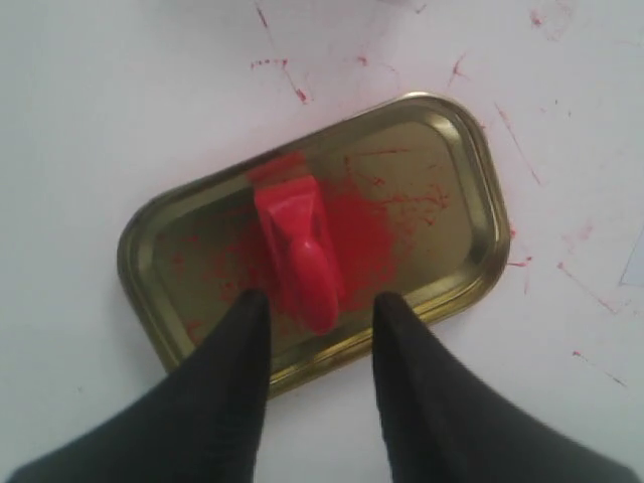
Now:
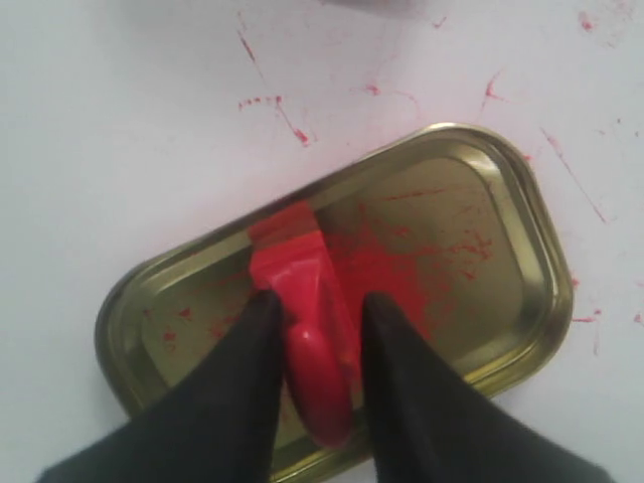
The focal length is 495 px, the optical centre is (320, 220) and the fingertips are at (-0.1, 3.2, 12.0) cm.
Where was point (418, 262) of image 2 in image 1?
[389, 208]
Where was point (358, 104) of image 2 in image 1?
[350, 71]
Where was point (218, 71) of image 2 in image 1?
[235, 35]
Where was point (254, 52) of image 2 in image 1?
[267, 20]
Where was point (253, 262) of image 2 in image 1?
[256, 196]
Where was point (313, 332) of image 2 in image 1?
[311, 242]
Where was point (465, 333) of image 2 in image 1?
[423, 270]
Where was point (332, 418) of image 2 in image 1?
[323, 307]
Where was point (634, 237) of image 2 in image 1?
[562, 199]
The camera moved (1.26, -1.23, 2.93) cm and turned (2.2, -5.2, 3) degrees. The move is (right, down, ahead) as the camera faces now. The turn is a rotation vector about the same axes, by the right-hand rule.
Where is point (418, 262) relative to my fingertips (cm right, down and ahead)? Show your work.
Match in image 1: (389, 208)
Lens distortion: small
Without the rotation = (389, 208) rotated by (-2.2, 5.2, -3) degrees = (435, 222)
Parallax in y = 222 - 262 = -40 px
Pixels from centre = 222 - 220 = 2 px
Depth = (focal length * move down - pixels from centre * move ahead) / parallax = (495 * (-1.23) - 2 * 2.93) / (-40) = (-608.85 - 5.86) / (-40) = -614.71 / (-40) = 15.4 cm
Right of the camera = (x - centre x) * depth / focal length = (418 - 320) * 15.4 / 495 = 3.0 cm
Down from the camera = (y - centre y) * depth / focal length = (262 - 220) * 15.4 / 495 = 1.3 cm
From the fingertips = (right, down, depth) - fingertips = (3.0, 1.3, 15.4) - (-0.1, 3.2, 12.0) = (3.1, -1.9, 3.4) cm
Is that point where the fingertips would close? no
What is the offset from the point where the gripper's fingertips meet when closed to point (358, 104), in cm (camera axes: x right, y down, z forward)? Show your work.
Match in image 1: (350, 71)
Lens distortion: small
Without the rotation = (350, 71) rotated by (-2.2, 5.2, -3) degrees = (388, 88)
Parallax in x = 388 - 358 = 30 px
Pixels from centre = 388 - 320 = 68 px
Depth = (focal length * move right - pixels from centre * move ahead) / parallax = (495 * 1.26 - 68 * 2.93) / 30 = (623.7 - 199.24) / 30 = 424.46 / 30 = 14.1 cm
Right of the camera = (x - centre x) * depth / focal length = (358 - 320) * 14.1 / 495 = 1.1 cm
Down from the camera = (y - centre y) * depth / focal length = (104 - 220) * 14.1 / 495 = -3.3 cm
From the fingertips = (right, down, depth) - fingertips = (1.1, -3.3, 14.1) - (-0.1, 3.2, 12.0) = (1.2, -6.5, 2.1) cm
Is that point where the fingertips would close? no
